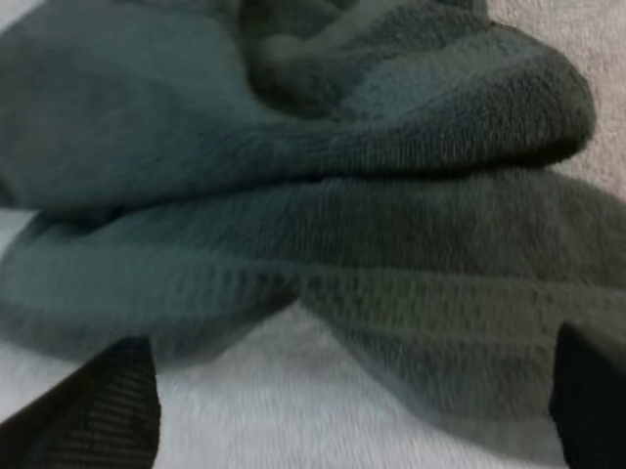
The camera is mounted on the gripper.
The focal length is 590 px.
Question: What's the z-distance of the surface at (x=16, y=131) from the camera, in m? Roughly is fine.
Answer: 0.25 m

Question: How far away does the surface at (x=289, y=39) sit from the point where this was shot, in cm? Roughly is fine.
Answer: 24 cm

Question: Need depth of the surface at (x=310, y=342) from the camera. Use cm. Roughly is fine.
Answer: 25 cm

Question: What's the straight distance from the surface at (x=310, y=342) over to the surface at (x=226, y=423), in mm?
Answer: 47 mm

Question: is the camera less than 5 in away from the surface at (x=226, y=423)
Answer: No

